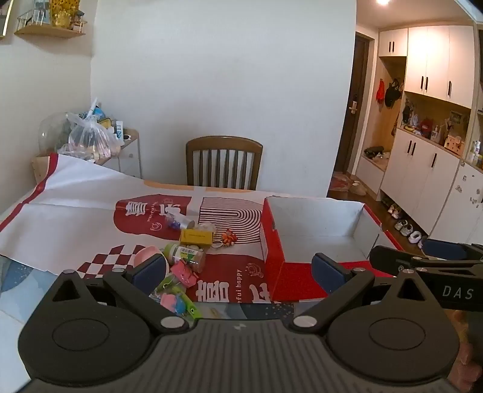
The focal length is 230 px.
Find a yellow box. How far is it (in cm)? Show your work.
Pixel: (190, 236)
Opposite edges: (180, 236), (212, 239)
Size in pixels = √((212 − 180)² + (239 − 236)²) = 32 px
Physical size ≈ 7.1 cm
Distance = focal length × physical size ÷ size in pixels = 230 × 7.1 ÷ 32 = 51.0 cm
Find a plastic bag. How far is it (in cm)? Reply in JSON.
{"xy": [89, 141], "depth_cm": 82.6}
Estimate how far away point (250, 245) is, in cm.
52.7
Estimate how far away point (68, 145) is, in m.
0.76
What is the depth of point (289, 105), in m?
1.23
